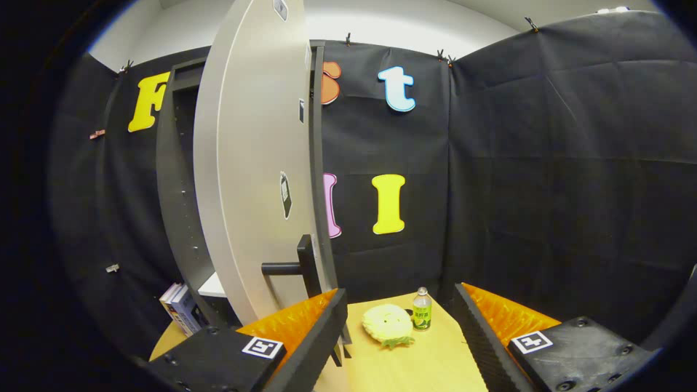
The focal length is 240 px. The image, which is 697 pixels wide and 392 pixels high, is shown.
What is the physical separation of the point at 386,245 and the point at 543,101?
0.923 metres

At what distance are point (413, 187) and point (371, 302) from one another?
581mm

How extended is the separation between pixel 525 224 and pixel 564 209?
180 mm

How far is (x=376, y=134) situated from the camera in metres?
0.946

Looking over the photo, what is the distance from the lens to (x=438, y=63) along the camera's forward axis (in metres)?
0.950

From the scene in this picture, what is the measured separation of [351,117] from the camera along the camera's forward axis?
914 mm

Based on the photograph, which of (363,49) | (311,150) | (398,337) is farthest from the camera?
(363,49)

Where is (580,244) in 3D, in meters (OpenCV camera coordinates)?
(0.708, 0.192, 0.466)

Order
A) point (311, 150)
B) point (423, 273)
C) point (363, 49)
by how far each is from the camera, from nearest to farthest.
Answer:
point (311, 150)
point (363, 49)
point (423, 273)

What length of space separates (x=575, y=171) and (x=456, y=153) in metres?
0.579

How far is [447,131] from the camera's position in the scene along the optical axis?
100.8 cm

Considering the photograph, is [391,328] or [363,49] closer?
[391,328]

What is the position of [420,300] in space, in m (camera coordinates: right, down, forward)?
(0.185, 0.337, 0.586)

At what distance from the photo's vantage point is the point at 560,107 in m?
0.485

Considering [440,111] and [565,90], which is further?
[440,111]

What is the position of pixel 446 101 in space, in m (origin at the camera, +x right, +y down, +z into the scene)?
(0.449, -0.523, 0.985)

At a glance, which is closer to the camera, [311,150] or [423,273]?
[311,150]

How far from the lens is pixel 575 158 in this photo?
47.1 centimetres

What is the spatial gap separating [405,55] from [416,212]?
85.6 centimetres

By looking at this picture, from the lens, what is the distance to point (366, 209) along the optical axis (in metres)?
0.980

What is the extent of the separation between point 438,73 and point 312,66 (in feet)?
2.828

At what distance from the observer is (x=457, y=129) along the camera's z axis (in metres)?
0.988

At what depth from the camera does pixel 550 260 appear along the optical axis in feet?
1.900
